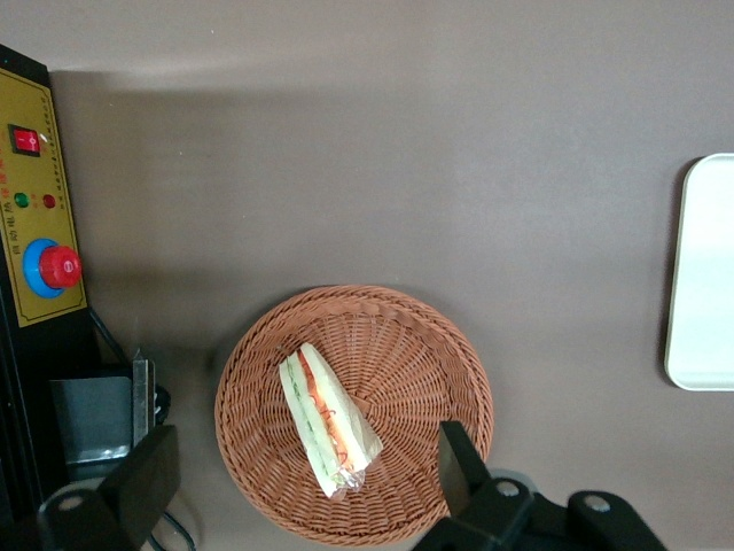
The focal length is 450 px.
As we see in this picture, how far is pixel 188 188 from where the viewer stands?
19.41 inches

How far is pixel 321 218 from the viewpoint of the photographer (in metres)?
0.497

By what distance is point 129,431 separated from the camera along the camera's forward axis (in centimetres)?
45.1

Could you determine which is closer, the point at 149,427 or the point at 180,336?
the point at 149,427

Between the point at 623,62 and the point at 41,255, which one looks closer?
the point at 41,255

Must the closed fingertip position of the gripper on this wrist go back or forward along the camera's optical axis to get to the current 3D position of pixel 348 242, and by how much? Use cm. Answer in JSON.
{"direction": "forward", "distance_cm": 33.7}

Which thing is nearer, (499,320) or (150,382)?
(150,382)

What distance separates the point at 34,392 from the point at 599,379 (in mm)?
586

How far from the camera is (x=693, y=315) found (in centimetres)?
50.4

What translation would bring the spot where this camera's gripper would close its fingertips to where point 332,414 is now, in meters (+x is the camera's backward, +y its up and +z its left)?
(-0.267, -0.077, 0.025)

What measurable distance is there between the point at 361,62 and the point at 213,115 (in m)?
0.171

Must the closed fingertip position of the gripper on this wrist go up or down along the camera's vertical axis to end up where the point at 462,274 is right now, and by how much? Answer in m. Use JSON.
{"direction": "up", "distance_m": 0.060}

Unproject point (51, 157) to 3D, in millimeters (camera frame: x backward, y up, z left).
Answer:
(-451, 126, 326)

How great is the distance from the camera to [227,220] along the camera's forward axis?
0.497 metres

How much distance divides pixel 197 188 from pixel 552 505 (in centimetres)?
47.8

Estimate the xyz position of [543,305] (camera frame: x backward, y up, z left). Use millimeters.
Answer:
(-508, -28, -198)

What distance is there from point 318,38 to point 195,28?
0.432 ft

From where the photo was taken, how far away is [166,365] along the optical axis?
1.701 ft

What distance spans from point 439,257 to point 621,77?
0.897 ft

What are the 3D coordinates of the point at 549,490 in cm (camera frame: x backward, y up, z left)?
(-53.5, -25.3, -21.8)

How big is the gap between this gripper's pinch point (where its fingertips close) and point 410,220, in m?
0.358

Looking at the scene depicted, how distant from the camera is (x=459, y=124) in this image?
1.585 ft

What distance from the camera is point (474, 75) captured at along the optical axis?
47.7cm

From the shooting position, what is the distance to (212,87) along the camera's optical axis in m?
0.479

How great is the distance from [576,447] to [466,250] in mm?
272
